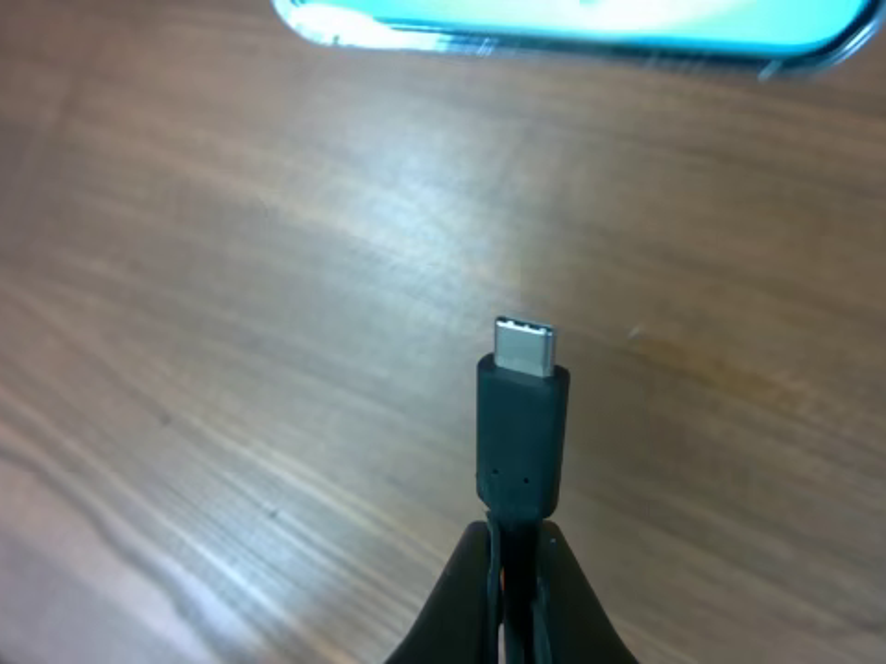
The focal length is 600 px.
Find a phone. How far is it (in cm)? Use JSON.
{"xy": [772, 35], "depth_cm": 32.3}
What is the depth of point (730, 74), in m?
0.326
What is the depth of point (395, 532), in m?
0.332
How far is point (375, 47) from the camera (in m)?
0.392
